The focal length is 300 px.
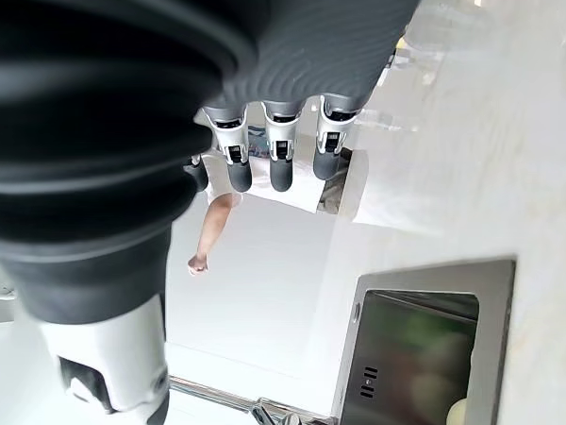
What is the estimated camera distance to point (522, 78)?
0.226 m

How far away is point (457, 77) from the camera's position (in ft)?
1.170

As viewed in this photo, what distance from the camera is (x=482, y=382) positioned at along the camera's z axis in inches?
7.00

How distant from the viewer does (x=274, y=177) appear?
0.191 m

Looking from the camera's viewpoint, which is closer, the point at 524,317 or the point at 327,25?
the point at 327,25

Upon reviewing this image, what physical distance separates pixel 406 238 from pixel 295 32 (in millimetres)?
355

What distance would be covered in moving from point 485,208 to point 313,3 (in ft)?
0.725

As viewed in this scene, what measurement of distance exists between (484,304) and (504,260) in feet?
0.101

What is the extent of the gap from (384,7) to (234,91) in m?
0.040

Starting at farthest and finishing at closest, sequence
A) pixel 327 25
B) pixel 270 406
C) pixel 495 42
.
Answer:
pixel 270 406 > pixel 495 42 > pixel 327 25

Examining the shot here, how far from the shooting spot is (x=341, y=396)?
466 millimetres

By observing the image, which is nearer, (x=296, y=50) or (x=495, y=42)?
(x=296, y=50)

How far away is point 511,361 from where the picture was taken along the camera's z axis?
162mm

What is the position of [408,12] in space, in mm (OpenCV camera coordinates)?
(29, -47, 73)

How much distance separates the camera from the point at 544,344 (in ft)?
0.477

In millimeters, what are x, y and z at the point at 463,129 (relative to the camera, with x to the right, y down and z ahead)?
(173, -79, 299)

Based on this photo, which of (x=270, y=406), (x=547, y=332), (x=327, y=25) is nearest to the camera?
(x=327, y=25)

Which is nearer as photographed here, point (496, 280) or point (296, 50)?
point (296, 50)

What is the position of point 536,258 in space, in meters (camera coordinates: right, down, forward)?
(0.137, 0.025, 0.167)

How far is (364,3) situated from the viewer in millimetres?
65

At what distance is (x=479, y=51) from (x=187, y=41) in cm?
36.2

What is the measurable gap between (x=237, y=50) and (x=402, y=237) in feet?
1.260

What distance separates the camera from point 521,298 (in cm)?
16.9
